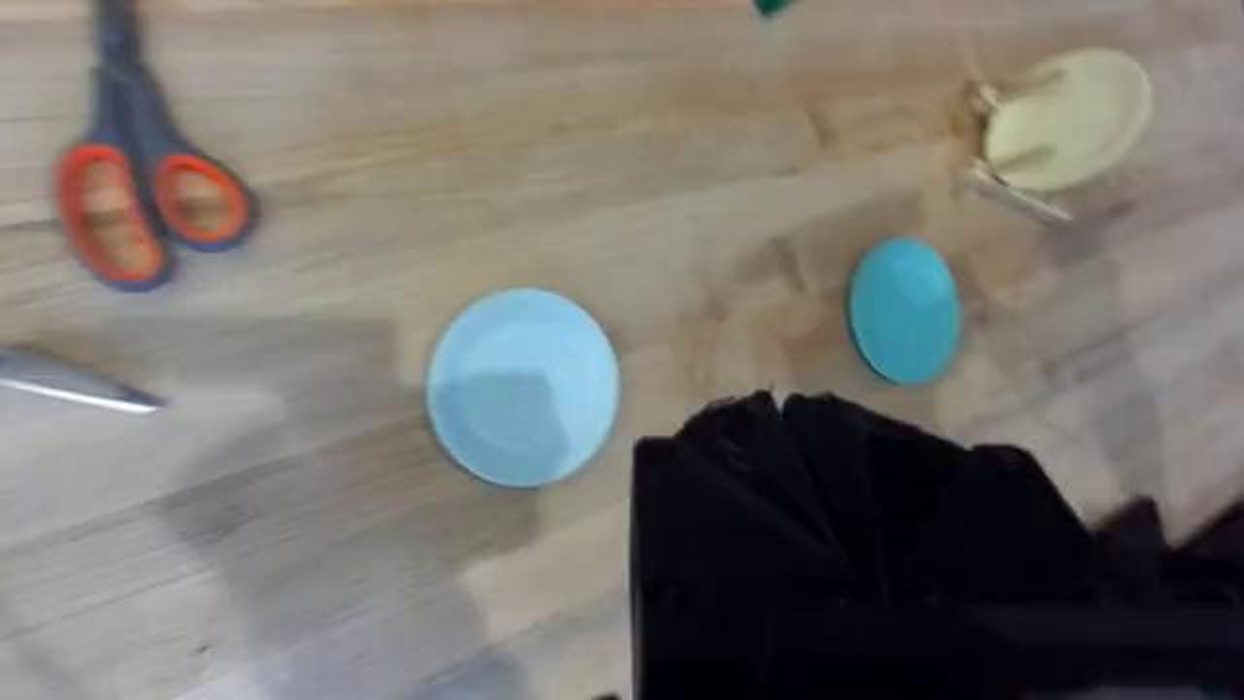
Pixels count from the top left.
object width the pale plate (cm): 11.6
